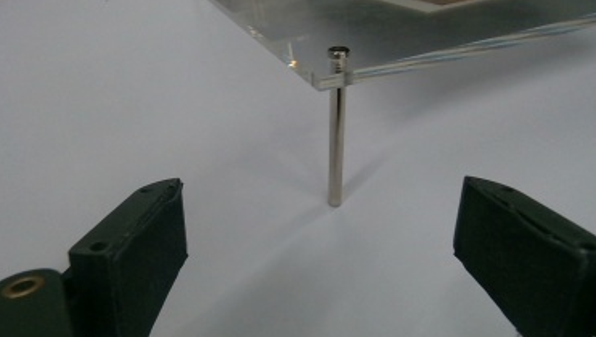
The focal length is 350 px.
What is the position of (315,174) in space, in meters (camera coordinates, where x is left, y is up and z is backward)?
(-0.009, -0.003, -0.176)

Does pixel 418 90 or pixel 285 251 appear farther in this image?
pixel 418 90

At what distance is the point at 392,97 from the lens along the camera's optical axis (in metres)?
0.217

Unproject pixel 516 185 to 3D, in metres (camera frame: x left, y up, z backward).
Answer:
(-0.107, -0.008, -0.174)

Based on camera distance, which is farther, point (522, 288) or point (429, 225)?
point (429, 225)

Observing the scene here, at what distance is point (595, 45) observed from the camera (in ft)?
0.841

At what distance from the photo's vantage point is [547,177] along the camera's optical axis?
0.177 m

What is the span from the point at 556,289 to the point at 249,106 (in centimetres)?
17.4

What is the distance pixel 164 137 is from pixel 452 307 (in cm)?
16.2

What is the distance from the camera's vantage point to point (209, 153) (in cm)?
18.4

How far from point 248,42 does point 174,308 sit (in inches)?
7.56

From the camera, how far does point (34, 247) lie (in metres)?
0.147

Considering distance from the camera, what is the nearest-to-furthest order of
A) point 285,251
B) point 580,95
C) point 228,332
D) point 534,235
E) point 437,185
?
1. point 534,235
2. point 228,332
3. point 285,251
4. point 437,185
5. point 580,95

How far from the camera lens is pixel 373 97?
21.6 centimetres

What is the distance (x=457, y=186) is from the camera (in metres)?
0.173

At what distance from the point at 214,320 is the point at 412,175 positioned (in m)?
0.114

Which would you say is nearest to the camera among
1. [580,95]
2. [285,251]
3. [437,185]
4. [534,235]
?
[534,235]

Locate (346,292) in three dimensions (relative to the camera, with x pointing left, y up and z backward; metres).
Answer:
(-0.019, -0.049, -0.137)

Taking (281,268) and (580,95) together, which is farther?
(580,95)

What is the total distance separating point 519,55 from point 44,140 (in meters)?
0.308

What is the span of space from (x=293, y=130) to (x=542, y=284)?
5.69 inches

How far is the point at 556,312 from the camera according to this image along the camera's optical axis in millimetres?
65

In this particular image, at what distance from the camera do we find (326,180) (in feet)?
0.572
